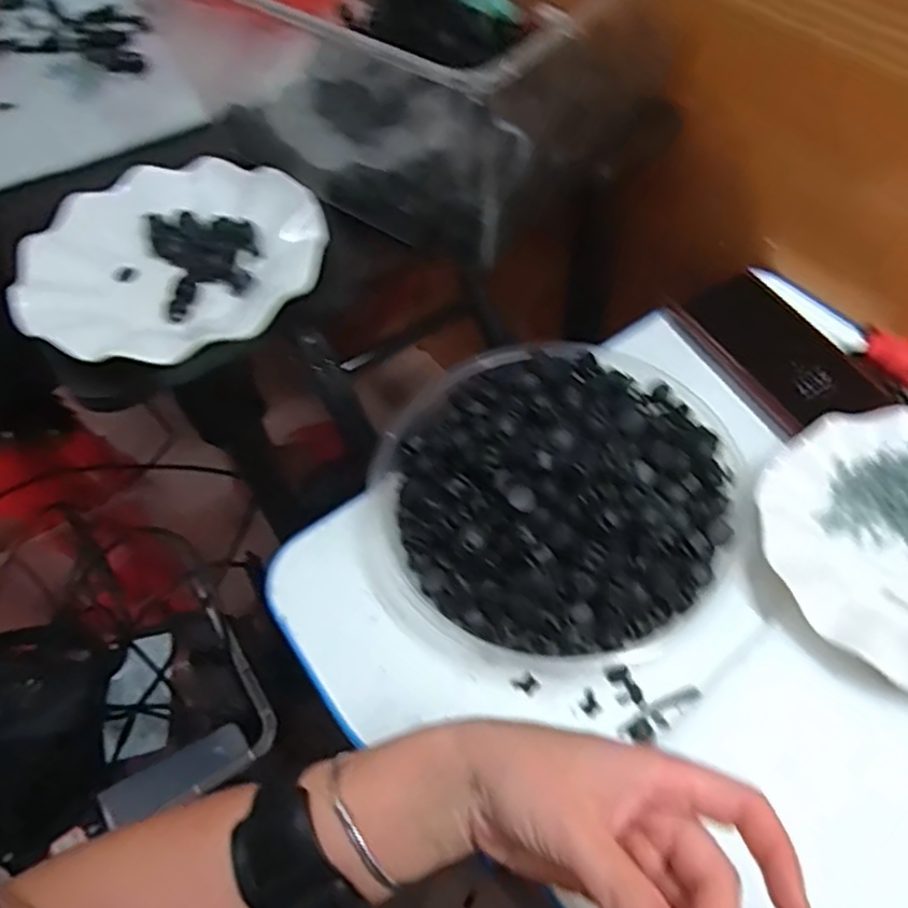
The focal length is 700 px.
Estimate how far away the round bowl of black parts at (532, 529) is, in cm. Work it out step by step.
Opposite edges: (368, 489), (736, 489)
Actual size ≈ 23.2 cm
Apparent size = 736 − 368 = 368 px
Depth = focal length × actual size / apparent size = 700 × 23.2 / 368 = 44.1 cm
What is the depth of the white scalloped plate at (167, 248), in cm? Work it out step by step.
Opposite edges: (10, 314), (321, 204)
Actual size ≈ 21.4 cm
Apparent size = √((321 − 10)² + (314 − 204)²) = 330 px
Depth = focal length × actual size / apparent size = 700 × 21.4 / 330 = 45.4 cm
